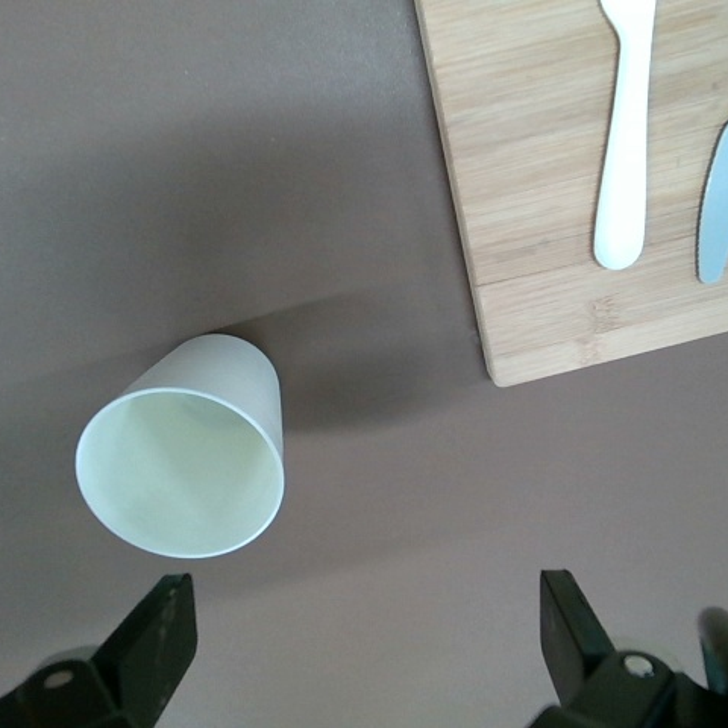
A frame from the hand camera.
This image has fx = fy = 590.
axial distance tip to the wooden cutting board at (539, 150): 0.100 m.
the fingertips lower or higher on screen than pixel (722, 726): Higher.
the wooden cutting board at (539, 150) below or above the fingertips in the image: Above.
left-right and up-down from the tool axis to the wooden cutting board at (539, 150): 0.068 m right / 0.140 m up.
